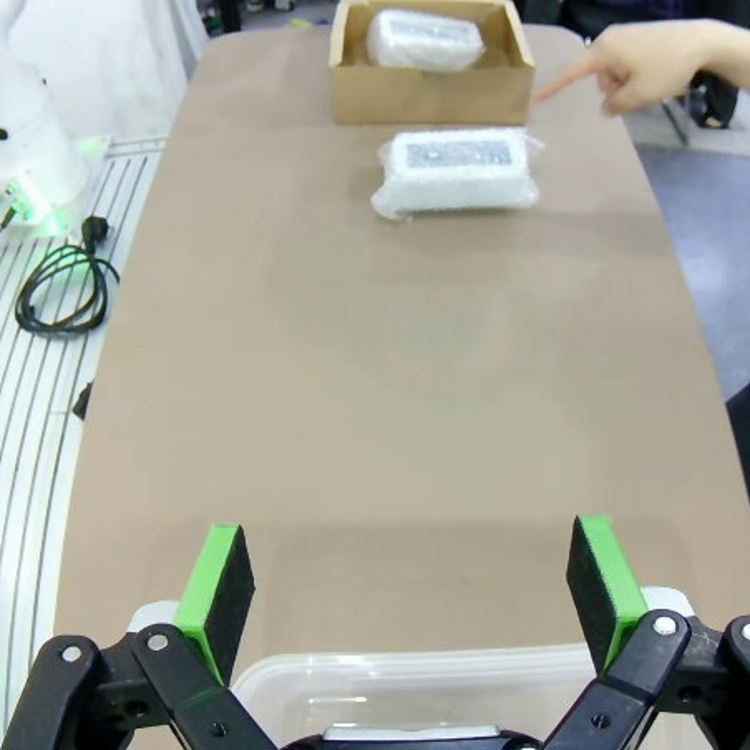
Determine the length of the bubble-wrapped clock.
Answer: ~15.1 centimetres
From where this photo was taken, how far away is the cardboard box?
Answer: ~66.8 centimetres
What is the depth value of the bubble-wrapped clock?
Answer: ~58.9 centimetres
